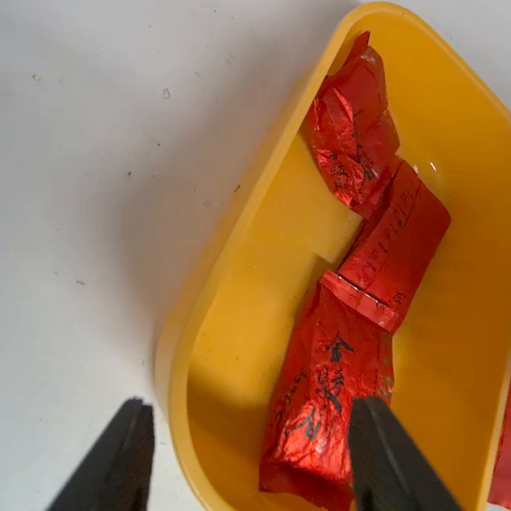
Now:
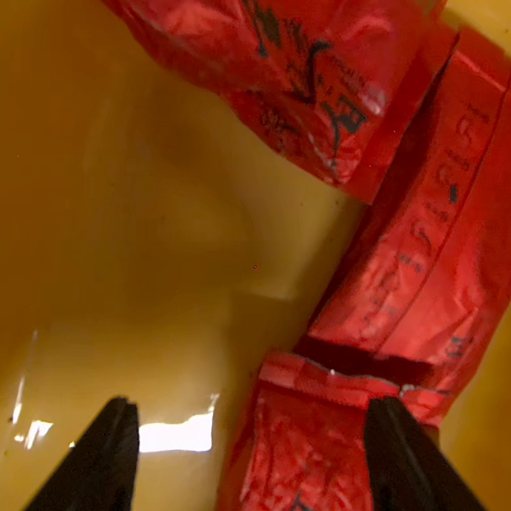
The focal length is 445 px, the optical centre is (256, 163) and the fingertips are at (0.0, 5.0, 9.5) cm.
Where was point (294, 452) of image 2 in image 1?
[336, 316]
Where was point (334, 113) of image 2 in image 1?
[364, 170]
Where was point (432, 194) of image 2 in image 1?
[392, 220]
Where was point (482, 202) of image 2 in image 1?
[410, 231]
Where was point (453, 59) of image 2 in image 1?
[400, 169]
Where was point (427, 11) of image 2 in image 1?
[393, 148]
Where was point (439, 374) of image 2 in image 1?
[390, 307]
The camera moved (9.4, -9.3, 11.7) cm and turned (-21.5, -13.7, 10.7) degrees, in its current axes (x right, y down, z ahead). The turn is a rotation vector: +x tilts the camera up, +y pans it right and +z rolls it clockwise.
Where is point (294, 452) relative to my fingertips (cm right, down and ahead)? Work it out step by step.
Match in image 1: (336, 316)
Lens distortion: small
Without the rotation = (336, 316) rotated by (21.5, 13.7, -10.7) degrees = (459, 120)
Disparity in y = 120 - 452 = -332 px
Pixels from centre = 120 - 163 = -43 px
Depth = (focal length * move down - pixels from centre * move ahead) / disparity = (445 * (-9.3) - (-43) * 11.7) / (-332) = (-4138.5 - (-503.1)) / (-332) = -3635.4 / (-332) = 11.0 cm
Right of the camera: about 0.9 cm
Down from the camera: about 6.7 cm
From the fingertips = (right, down, depth) - fingertips = (0.9, 6.7, 11.0) - (0.0, 5.0, 9.5) = (0.9, 1.7, 1.5) cm
Would closing now pinch that exact spot? no
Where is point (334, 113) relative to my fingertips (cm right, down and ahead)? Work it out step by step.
Match in image 1: (364, 170)
Lens distortion: small
Without the rotation = (364, 170) rotated by (21.5, 13.7, -10.7) degrees = (483, -49)
Disparity in y = -49 - 113 = -162 px
Pixels from centre = -49 - 163 = -212 px
Depth = (focal length * move down - pixels from centre * move ahead) / disparity = (445 * (-9.3) - (-212) * 11.7) / (-162) = (-4138.5 - (-2480.4)) / (-162) = -1658.1 / (-162) = 10.2 cm
Right of the camera = (x - centre x) * depth / focal length = (334 - 256) * 10.2 / 445 = 1.8 cm
Down from the camera = (y - centre y) * depth / focal length = (113 - 163) * 10.2 / 445 = -1.1 cm
From the fingertips = (right, down, depth) - fingertips = (1.8, -1.1, 10.2) - (0.0, 5.0, 9.5) = (1.8, -6.1, 0.7) cm
Would closing now pinch that exact spot? no
